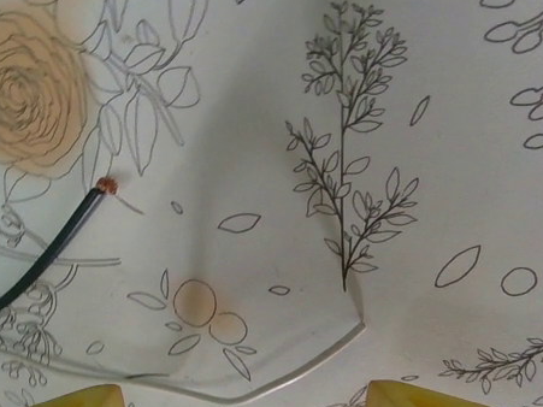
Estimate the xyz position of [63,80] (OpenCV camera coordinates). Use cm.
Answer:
(-4.7, -2.8, 10.4)

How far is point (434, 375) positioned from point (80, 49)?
10.4 cm

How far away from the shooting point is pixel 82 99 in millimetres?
104

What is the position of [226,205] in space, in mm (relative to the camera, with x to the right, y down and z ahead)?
(-10, 0, 103)

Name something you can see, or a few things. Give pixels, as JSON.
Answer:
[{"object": "white cable", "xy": [249, 395]}]

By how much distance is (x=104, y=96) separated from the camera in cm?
10.3

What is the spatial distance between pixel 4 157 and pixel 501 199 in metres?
0.113

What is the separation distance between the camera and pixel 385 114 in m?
0.090

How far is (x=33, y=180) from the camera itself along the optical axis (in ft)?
0.373

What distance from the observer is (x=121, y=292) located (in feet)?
0.381

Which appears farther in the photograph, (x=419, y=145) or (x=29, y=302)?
(x=29, y=302)

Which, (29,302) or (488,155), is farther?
(29,302)

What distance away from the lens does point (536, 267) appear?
0.091m

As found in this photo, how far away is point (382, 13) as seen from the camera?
8.6 centimetres

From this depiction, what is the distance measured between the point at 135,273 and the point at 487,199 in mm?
79

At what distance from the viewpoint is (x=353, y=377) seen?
0.107 m

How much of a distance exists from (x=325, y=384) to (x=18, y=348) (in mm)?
90
